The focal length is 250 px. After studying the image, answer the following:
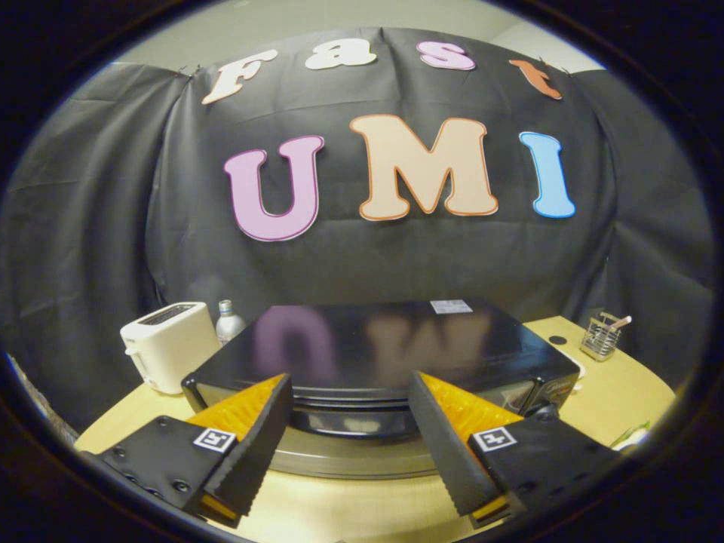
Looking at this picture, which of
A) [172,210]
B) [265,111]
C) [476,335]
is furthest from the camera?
[172,210]

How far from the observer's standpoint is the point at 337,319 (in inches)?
10.96

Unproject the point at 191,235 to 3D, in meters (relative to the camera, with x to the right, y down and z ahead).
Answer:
(-0.521, -0.133, 0.624)

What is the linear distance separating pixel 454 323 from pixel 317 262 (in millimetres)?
423

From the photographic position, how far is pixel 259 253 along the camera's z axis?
61.4 cm

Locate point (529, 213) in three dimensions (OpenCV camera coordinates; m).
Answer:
(0.442, -0.182, 0.527)

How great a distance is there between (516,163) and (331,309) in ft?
2.059

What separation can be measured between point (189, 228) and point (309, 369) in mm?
708

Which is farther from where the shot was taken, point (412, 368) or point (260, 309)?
point (260, 309)

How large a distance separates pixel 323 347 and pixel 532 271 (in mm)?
610

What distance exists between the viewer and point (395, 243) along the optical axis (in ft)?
1.879

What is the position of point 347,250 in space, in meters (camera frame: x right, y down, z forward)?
(-0.035, -0.057, 0.587)

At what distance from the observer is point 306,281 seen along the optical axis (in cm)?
61.5

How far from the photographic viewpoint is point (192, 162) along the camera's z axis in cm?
58.5

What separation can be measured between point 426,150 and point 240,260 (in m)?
0.581

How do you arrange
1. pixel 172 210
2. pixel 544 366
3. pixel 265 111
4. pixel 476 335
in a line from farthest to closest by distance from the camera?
pixel 172 210 > pixel 265 111 > pixel 476 335 > pixel 544 366

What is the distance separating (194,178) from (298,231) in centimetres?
43.3

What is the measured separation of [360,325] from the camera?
25.7 centimetres

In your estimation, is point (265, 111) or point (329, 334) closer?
point (329, 334)

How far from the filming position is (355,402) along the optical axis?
137 millimetres

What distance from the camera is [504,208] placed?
53.3cm

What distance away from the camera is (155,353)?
0.292m

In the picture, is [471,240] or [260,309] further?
[260,309]
